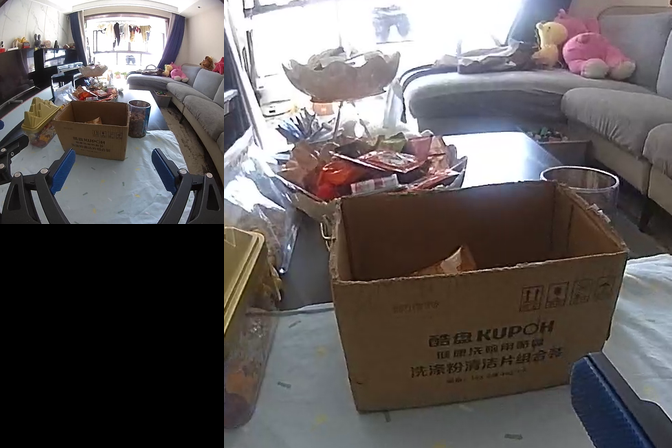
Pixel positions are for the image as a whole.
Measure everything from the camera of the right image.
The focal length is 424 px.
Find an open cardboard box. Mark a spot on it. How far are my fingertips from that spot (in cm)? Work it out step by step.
Where the fingertips would meet: pixel (396, 345), depth ≈ 13.1 cm
Open cardboard box: pixel (475, 319), depth ≈ 30.8 cm
Forward = object depth - fingertip depth = 30.8 - 13.1 = 17.7 cm
Right of the fingertips ≈ 5.8 cm
Down from the fingertips ≈ 2.7 cm
Total distance = √(forward² + right² + down²) = √(17.7² + 5.8² + 2.7²) = 18.8 cm
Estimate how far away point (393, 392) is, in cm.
34.6
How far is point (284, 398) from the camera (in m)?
0.379
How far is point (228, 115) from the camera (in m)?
2.362
